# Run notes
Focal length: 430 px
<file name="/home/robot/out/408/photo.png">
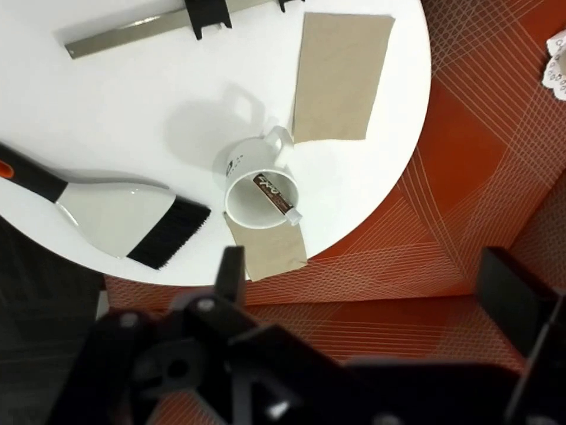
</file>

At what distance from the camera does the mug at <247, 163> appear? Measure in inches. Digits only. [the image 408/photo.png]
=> 20.3
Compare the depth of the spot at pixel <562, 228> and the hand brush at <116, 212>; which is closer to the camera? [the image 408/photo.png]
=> hand brush at <116, 212>
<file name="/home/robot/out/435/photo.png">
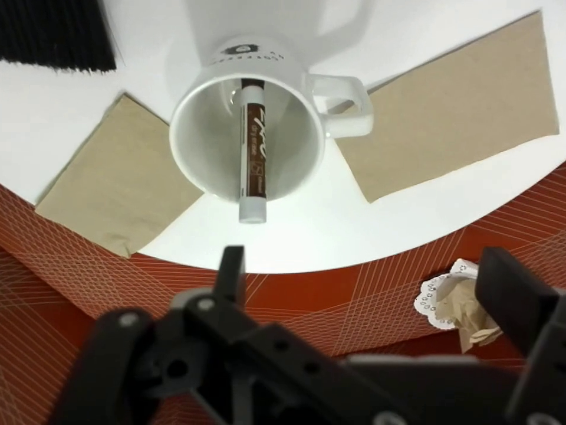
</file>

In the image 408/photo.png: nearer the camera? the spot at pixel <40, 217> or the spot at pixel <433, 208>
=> spot at pixel <40, 217>
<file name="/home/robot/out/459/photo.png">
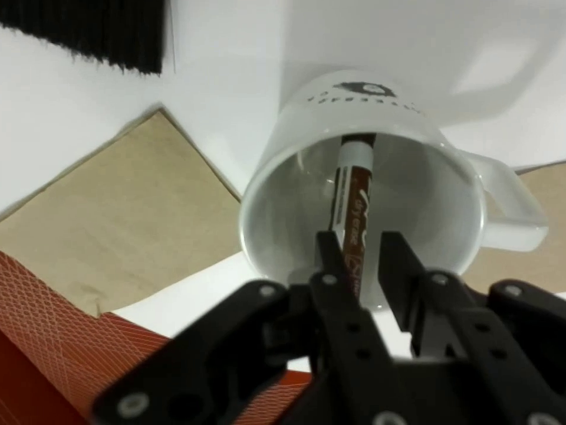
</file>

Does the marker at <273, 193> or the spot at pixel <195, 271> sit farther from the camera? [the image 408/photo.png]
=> spot at pixel <195, 271>
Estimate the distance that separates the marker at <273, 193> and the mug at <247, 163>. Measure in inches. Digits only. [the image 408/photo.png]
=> 2.2
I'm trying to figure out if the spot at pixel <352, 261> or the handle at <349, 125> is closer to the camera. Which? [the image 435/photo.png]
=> handle at <349, 125>
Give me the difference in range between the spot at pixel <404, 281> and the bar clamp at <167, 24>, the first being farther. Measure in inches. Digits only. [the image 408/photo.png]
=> 34.7
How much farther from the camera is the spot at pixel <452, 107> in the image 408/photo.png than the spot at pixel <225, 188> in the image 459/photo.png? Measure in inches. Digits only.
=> 27.0
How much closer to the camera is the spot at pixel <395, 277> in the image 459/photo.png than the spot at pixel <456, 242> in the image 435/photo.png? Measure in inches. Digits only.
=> 27.3
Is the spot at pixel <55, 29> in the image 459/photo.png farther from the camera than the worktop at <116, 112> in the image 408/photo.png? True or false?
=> False
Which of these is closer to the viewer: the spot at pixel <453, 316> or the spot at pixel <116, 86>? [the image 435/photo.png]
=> spot at pixel <116, 86>
